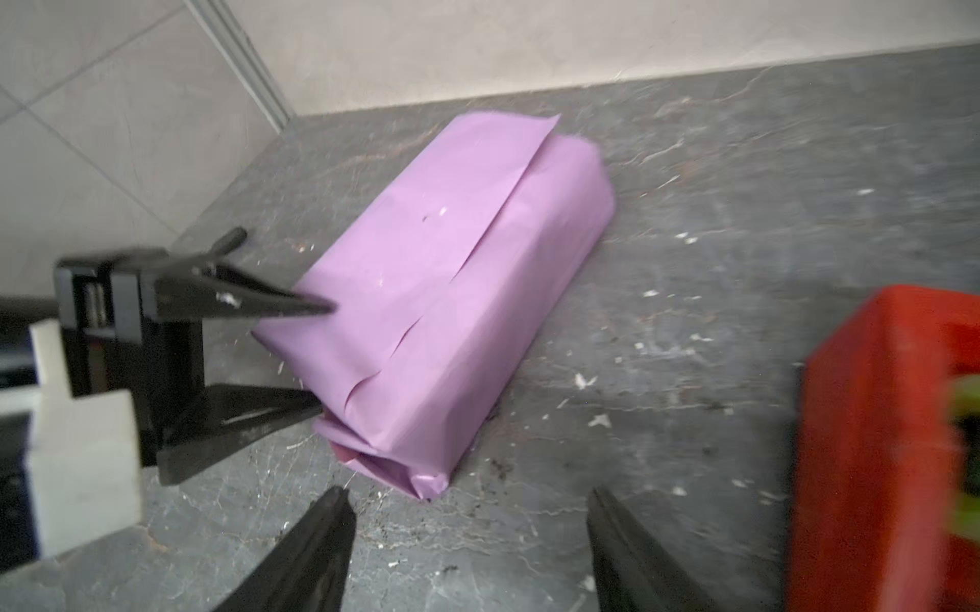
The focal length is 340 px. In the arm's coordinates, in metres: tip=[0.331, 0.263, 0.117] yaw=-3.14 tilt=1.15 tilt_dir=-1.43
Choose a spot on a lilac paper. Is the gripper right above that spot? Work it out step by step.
Lilac paper: pixel (450, 269)
Spot straight below the gripper: (527, 543)
Offset right in the picture ≈ -0.018 m
Offset up in the picture ≈ 0.114 m
Picture right, in the arm's axes = (cos(yaw), sin(yaw)) = (cos(-3.14), sin(-3.14)) = (-1.000, -0.002)
Picture up, in the arm's axes = (-sin(yaw), cos(yaw)) = (0.002, -1.000)
Move = offset right * picture right + offset up * picture up = -0.018 * (-1.000, -0.002) + 0.114 * (0.002, -1.000) = (0.018, -0.114) m
New position = tip + move = (0.331, 0.263) + (0.018, -0.114) = (0.349, 0.149) m
Distance to move = sqrt(0.018^2 + (-0.114)^2) = 0.115 m
Lined up (within 0.02 m)? 0.115 >= 0.02, so no
